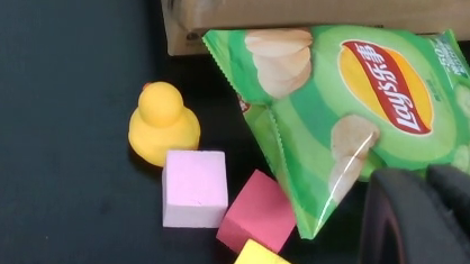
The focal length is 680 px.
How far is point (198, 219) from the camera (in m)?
0.41
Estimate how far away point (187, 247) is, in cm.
41.3
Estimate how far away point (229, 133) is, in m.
0.47
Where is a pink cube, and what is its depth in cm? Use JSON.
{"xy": [193, 175], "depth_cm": 41.0}
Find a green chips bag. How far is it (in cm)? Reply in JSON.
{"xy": [343, 102], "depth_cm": 38.2}
